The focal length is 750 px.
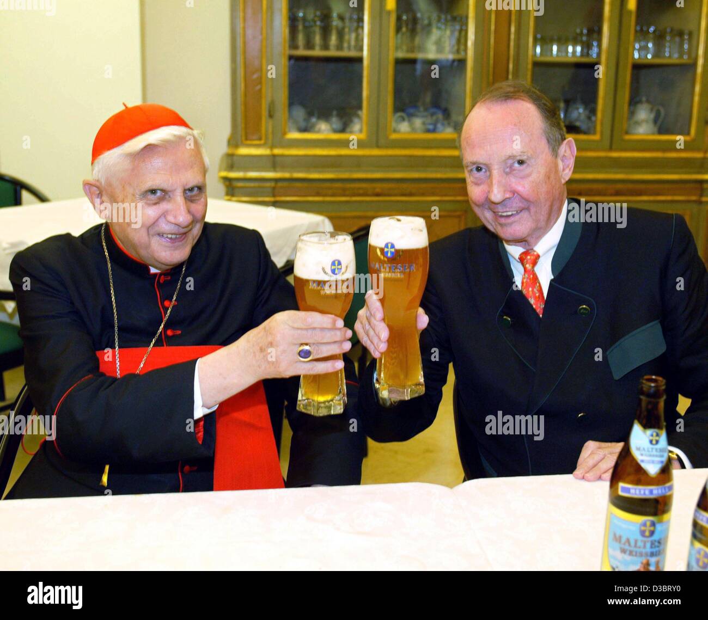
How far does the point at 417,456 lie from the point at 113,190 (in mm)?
1960

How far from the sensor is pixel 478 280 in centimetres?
167

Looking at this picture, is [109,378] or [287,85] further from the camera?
[287,85]

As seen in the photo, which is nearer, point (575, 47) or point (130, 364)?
point (130, 364)

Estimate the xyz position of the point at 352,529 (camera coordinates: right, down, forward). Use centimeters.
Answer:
(0, 30, 101)

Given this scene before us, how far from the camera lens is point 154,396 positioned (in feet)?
4.29

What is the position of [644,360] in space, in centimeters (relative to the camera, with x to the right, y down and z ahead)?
(60, 10, 154)

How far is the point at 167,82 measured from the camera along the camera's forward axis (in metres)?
4.52

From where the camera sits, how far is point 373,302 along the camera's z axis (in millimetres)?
1303

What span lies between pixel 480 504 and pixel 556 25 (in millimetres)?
4049

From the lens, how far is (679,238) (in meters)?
1.63

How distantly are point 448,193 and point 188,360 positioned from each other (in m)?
3.11

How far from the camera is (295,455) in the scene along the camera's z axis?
1.53m

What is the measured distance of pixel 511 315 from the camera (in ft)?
5.30

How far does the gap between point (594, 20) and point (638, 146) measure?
798 millimetres

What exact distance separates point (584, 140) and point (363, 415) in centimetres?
353

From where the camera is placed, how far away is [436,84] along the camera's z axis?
4484 millimetres

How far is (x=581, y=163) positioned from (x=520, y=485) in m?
3.73

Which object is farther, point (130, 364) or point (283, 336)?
point (130, 364)

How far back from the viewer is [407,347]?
1357 mm

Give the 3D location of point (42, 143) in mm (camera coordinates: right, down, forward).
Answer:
(-1809, -969, 4344)
